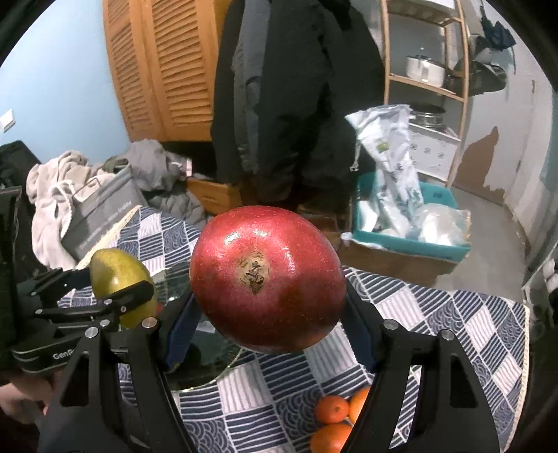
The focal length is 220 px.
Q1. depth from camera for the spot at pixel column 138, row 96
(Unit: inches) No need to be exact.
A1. About 30 in

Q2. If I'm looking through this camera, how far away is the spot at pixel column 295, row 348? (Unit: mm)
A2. About 85 mm

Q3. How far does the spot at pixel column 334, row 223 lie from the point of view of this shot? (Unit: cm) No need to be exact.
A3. About 77 cm

